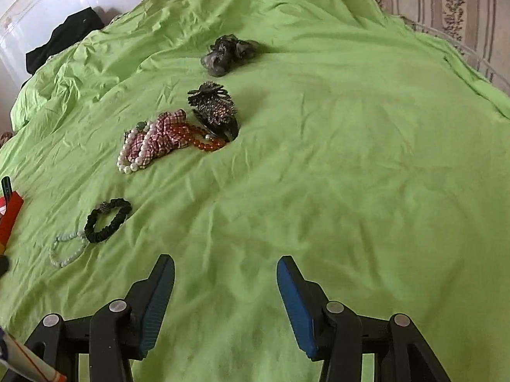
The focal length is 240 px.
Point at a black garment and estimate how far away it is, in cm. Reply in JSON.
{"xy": [64, 36], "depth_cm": 51.1}
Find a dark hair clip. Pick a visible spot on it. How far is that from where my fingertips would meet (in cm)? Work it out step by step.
Where the fingertips would meet: pixel (227, 264), depth ≈ 12.9 cm
Dark hair clip: pixel (216, 109), depth ≈ 26.1 cm
Forward = object depth - fingertip depth = 26.1 - 12.9 = 13.2 cm
Right of the fingertips ≈ -1.1 cm
Down from the fingertips ≈ -13.9 cm
Straight-line distance = sqrt(forward^2 + right^2 + down^2) = sqrt(13.2^2 + (-1.1)^2 + (-13.9)^2) = 19.2 cm
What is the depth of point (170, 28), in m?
0.424
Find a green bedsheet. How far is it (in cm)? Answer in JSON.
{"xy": [346, 164], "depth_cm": 18.4}
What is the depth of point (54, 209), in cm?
27.9
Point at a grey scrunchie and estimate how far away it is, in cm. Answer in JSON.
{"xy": [229, 53], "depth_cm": 34.8}
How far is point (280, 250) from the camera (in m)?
0.159
